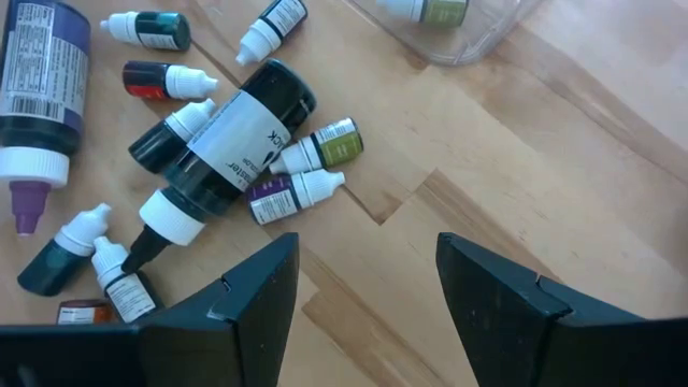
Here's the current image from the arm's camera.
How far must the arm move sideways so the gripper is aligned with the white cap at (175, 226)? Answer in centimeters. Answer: Left: 8.5 cm.
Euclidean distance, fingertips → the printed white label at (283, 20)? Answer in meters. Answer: 0.145 m.
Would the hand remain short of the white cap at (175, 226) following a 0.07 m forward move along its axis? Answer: No.
